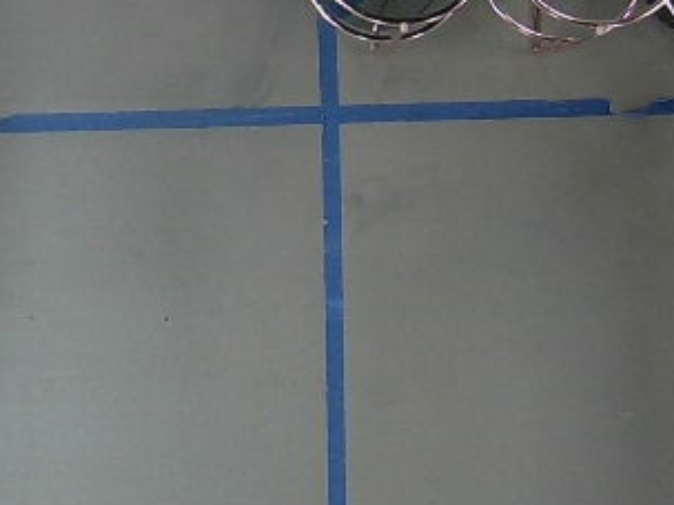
The distance from the camera to point (664, 291) is 0.570 m.
The distance from the camera to point (264, 169) is 0.556 m.
The distance from the camera to point (371, 457) is 0.572 m.
The distance from the camera to point (160, 207) is 0.555 m.
The distance from the camera to point (41, 483) is 0.566 m.
